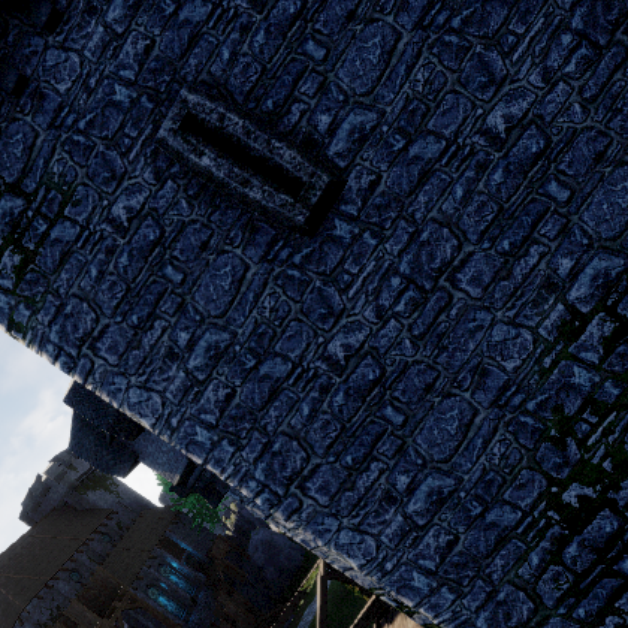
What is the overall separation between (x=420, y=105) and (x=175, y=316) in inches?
169

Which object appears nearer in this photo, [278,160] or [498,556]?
[278,160]

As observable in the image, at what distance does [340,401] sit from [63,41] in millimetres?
6317

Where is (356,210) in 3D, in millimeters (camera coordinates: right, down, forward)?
(530, -1373, 6405)

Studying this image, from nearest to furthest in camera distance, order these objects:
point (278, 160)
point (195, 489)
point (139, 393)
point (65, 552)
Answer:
point (278, 160), point (139, 393), point (195, 489), point (65, 552)

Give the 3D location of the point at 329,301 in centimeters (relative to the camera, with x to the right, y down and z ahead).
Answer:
(18, -17, 653)

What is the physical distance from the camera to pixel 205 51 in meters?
6.26

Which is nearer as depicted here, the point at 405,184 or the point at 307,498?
the point at 405,184

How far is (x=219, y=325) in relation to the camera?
21.7 feet

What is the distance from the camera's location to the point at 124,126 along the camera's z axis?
6386 mm

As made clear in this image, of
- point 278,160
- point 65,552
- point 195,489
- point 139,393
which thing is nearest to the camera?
point 278,160

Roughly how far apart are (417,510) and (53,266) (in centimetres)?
620

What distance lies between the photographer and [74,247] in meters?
6.57

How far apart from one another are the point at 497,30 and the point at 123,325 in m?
6.21

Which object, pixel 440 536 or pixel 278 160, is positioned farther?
pixel 440 536

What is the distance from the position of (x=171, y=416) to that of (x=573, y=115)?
6.55 meters

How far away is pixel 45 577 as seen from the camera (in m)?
38.3

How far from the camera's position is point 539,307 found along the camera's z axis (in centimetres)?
645

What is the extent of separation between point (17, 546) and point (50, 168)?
49.7 metres

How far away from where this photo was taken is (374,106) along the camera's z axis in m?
6.28

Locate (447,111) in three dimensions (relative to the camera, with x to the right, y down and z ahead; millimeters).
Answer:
(1656, -2566, 6256)

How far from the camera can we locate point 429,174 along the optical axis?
6.33m

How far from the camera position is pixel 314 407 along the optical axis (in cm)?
668
